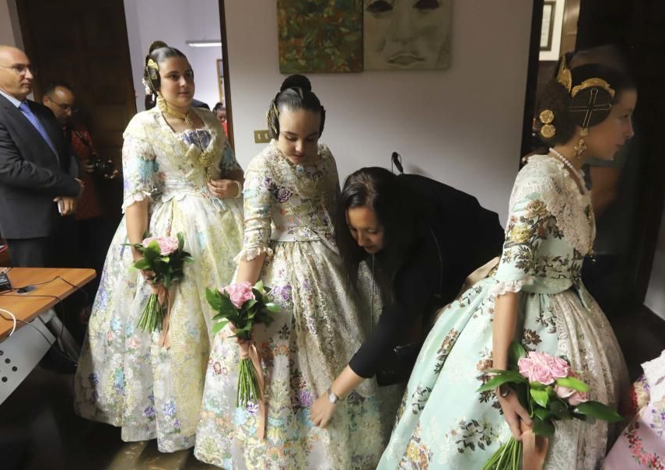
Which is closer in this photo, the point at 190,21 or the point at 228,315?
the point at 228,315

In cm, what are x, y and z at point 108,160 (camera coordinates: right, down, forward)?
(-148, -49, 299)

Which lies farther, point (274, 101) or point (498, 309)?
point (274, 101)

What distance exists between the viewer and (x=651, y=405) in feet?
3.36

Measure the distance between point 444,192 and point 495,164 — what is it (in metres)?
1.38

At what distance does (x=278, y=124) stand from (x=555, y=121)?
2.40 feet

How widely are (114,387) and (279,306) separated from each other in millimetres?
1005

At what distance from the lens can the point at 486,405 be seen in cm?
109

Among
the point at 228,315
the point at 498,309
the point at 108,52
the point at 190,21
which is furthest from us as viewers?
the point at 190,21

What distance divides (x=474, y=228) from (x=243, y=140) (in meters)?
1.70

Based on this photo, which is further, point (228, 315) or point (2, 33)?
point (2, 33)

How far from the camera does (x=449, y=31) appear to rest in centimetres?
242

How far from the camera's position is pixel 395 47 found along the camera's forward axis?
8.08 feet

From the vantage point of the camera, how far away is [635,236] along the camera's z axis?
2607 mm

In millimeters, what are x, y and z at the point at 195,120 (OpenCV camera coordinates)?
(-534, -447, 1765)

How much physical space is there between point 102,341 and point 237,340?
891 mm

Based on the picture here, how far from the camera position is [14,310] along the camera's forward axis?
152 centimetres

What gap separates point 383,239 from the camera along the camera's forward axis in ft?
3.79

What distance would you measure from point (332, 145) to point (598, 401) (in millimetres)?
1953

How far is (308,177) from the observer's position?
1394mm

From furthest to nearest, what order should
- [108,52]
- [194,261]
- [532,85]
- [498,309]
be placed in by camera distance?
[108,52] > [532,85] > [194,261] > [498,309]

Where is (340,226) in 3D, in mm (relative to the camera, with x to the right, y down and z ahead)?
(22, -22, 1234)

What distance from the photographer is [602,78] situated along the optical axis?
98 cm
